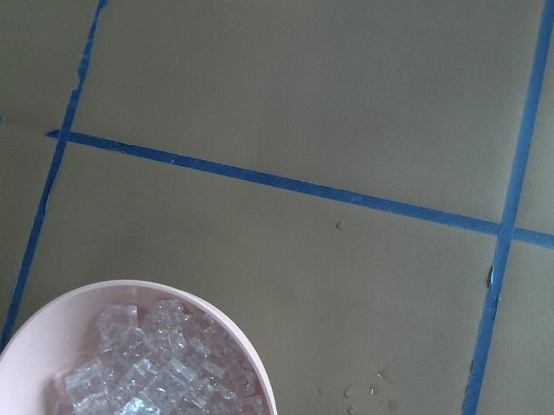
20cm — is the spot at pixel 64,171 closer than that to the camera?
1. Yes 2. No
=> 2. No
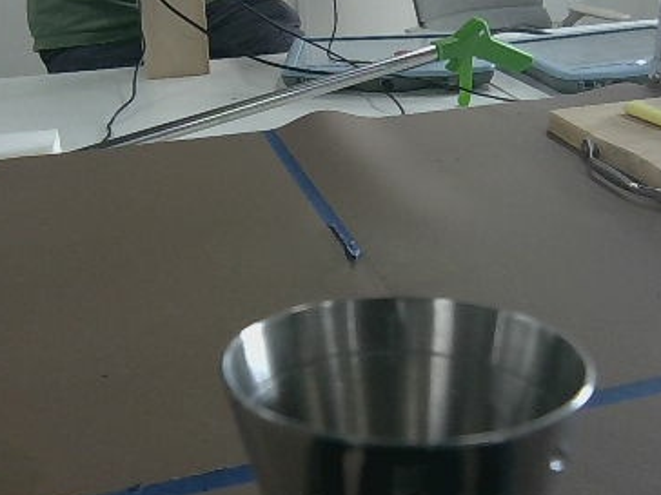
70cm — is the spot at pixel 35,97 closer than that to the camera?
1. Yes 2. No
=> 2. No
